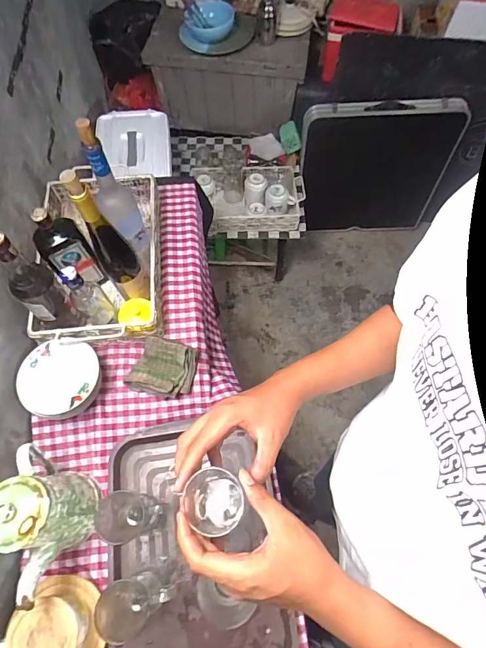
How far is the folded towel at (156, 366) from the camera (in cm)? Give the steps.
Edge pixels: (131, 368), (193, 384)
True size: about 13.1 cm
Apparent size = sqrt((193 - 131)^2 + (384 - 368)^2) = 64 px
Focal length: about 380 px
Depth = focal length * true size / apparent size = 380 * 13.1 / 64 = 77.8 cm
